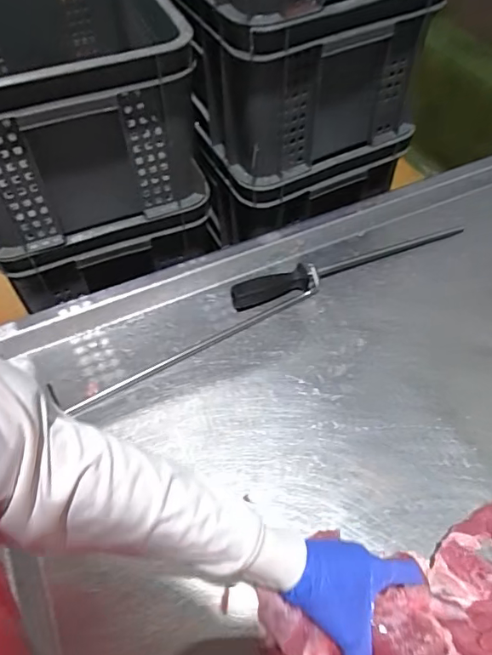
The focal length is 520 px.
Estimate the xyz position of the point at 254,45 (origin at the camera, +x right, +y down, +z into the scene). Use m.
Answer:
(0.011, -0.373, 0.684)

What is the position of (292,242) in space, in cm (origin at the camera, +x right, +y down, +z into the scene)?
(7.6, -14.0, 84.9)

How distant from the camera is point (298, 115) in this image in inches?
32.02

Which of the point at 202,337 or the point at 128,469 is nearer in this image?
the point at 128,469

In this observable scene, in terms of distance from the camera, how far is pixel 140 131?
713 millimetres

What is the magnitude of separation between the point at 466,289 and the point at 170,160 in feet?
1.633

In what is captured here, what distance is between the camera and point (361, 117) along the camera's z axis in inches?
34.73

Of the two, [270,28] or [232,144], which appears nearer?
[270,28]

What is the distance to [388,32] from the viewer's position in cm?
76.2

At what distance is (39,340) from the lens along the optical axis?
0.765m

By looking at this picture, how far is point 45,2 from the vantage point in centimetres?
100.2

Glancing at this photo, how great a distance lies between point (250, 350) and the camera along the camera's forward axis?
0.752 m

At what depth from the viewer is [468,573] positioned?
552mm

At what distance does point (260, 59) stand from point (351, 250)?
32.2cm

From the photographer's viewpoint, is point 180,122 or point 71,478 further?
point 180,122

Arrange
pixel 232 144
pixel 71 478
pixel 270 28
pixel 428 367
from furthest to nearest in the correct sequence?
pixel 232 144
pixel 428 367
pixel 270 28
pixel 71 478

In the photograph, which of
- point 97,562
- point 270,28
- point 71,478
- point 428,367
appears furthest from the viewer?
point 428,367

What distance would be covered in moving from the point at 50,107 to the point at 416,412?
0.610 metres

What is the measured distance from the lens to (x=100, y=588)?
0.543 metres

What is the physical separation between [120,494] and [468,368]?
537 millimetres

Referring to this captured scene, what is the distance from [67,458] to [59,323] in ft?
1.383

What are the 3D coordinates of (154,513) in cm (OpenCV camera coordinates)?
(-7.2, 14.7, 40.9)

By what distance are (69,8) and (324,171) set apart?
1.993 ft
